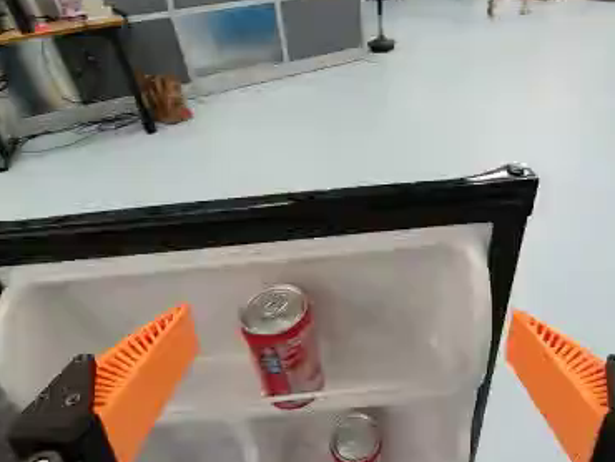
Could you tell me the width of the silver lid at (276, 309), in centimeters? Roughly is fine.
5
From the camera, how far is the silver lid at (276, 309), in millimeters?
312
